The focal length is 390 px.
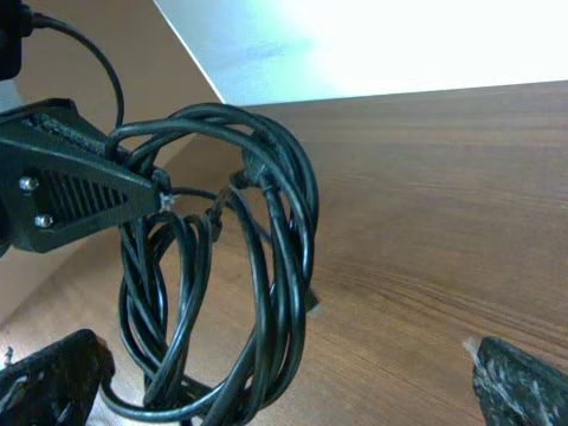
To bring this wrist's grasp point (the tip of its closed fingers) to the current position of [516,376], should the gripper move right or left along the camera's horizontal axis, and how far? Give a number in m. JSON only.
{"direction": "right", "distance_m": 0.046}

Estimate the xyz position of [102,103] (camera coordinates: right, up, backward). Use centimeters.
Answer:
(-42.3, 25.6, -90.0)

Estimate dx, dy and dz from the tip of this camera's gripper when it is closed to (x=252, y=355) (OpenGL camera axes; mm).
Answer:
(-14, -22, -58)

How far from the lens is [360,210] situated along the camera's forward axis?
21.56 inches

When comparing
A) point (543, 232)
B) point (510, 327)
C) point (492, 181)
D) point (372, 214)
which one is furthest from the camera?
point (372, 214)

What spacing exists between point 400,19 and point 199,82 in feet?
2.004

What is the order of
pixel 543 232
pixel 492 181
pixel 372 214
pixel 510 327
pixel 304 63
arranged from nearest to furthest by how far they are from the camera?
pixel 510 327, pixel 543 232, pixel 492 181, pixel 372 214, pixel 304 63

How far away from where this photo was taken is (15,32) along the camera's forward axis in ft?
0.615

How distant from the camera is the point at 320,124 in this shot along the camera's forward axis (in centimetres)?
78.6

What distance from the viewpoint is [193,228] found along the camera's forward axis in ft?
0.653

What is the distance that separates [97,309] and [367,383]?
1.712 feet

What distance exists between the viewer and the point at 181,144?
41.31 inches

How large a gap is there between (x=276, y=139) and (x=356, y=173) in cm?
47.1

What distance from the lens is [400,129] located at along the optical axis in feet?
2.104

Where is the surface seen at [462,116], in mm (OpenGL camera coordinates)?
(276, 149, -587)

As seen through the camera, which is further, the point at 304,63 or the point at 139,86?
the point at 139,86

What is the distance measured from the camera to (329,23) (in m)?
0.705

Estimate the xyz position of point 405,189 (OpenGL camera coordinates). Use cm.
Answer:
(17.0, 3.2, -53.4)

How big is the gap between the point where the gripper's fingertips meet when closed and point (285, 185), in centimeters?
7.6

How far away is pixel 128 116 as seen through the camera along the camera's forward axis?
3.098 ft

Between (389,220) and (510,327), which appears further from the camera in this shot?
(389,220)

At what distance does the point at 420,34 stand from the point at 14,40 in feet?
1.945

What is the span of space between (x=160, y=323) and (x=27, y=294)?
833mm

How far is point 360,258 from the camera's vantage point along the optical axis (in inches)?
19.08

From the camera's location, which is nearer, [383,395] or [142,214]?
[142,214]

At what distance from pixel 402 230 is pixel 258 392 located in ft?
1.216

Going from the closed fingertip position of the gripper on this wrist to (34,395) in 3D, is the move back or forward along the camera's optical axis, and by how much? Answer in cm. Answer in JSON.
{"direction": "back", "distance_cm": 2.3}
